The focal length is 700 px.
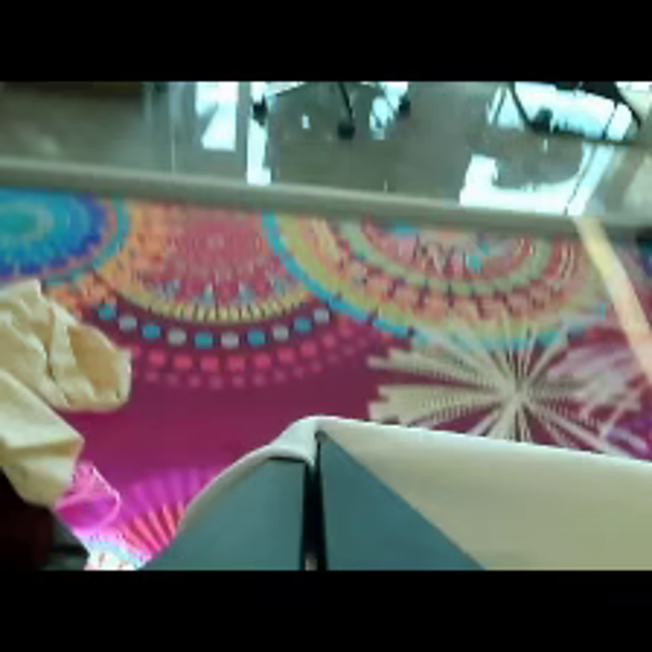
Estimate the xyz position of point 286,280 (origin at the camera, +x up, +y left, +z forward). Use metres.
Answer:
(0.084, 0.026, 1.025)

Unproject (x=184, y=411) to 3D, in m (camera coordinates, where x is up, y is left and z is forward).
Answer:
(-0.088, 0.143, 0.839)

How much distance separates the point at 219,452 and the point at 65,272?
0.394 m

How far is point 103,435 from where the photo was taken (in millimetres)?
806

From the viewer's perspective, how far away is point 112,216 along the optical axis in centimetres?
110.7

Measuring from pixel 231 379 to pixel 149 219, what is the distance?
0.363 metres

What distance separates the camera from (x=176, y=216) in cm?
111.8

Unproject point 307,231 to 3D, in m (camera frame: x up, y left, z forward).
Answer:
(0.170, -0.004, 1.113)

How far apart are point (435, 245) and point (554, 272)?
0.187 m

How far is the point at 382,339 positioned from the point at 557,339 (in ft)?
0.810

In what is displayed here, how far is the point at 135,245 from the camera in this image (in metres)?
1.058

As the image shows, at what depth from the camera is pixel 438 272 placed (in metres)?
1.062

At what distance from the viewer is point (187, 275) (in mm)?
1020

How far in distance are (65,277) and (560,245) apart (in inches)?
30.24

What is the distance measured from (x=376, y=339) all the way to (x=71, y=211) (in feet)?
1.760

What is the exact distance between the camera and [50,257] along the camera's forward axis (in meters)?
1.027

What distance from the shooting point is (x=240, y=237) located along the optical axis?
1.090 meters

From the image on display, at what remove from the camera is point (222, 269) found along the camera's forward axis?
1.033 meters
